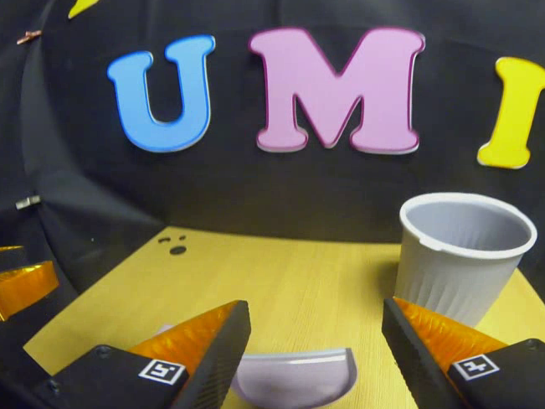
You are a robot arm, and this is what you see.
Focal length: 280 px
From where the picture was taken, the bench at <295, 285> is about 53 centimeters away.
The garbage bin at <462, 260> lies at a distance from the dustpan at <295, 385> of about 29 centimeters.
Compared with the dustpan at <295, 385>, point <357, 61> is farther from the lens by 6 centimeters.
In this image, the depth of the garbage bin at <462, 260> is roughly 24 centimeters.
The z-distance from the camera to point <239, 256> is 65 centimeters.
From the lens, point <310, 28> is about 35 centimeters away.
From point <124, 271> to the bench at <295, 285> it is 44 centimeters.
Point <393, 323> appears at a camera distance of 11 centimeters.
